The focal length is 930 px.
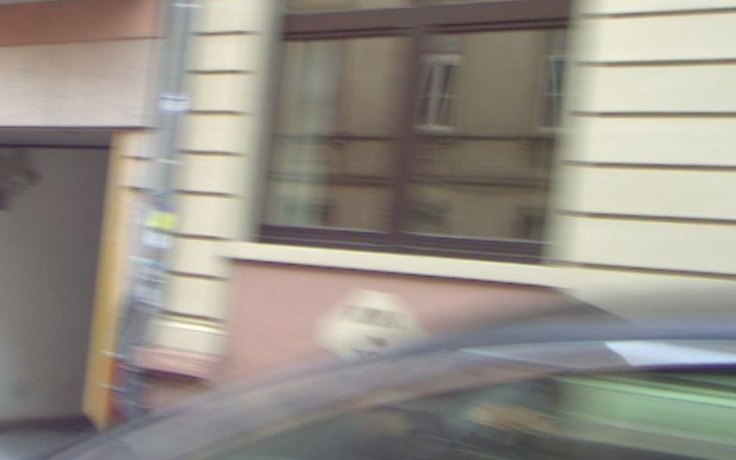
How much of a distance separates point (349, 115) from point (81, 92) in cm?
272

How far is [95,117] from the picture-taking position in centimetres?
637

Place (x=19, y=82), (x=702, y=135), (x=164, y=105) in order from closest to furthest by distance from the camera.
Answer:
(x=702, y=135)
(x=164, y=105)
(x=19, y=82)

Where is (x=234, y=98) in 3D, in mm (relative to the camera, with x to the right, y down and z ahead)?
(-892, -833, 6110)

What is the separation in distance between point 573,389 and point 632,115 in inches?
156

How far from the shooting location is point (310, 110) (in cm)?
677

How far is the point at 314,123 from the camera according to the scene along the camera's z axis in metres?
6.80

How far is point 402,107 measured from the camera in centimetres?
599

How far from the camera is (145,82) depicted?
20.6 feet

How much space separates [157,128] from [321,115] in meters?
1.22

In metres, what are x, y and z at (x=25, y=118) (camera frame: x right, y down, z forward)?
(-2.52, -0.81, 6.60)

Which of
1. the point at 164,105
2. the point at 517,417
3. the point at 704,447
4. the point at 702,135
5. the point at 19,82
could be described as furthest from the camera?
the point at 19,82

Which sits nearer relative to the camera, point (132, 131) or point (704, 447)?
point (704, 447)

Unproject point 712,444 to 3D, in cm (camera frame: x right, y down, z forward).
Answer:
(49, 30, 147)

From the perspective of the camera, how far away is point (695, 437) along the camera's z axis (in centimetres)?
147

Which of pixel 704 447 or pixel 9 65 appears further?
pixel 9 65

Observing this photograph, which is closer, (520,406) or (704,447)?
(704,447)

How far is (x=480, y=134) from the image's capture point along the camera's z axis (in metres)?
11.3

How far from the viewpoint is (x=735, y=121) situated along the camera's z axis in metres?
5.16

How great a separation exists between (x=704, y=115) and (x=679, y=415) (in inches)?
156

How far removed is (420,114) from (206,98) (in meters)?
1.40

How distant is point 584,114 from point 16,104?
12.8ft

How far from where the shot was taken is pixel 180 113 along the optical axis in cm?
615
